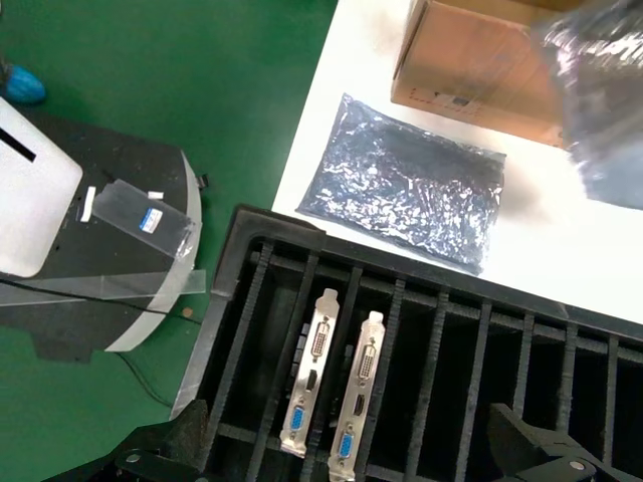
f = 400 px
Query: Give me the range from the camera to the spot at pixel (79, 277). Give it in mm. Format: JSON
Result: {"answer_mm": 875}
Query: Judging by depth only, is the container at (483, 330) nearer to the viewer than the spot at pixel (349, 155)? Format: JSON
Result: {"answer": true}
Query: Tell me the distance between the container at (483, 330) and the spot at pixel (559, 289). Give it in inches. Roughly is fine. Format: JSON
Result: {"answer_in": 8}
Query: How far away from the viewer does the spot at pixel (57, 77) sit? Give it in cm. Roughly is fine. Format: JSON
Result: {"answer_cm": 127}
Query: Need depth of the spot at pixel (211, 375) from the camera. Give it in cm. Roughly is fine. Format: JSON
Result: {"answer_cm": 31}
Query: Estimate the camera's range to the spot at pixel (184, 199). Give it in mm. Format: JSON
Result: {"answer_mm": 942}
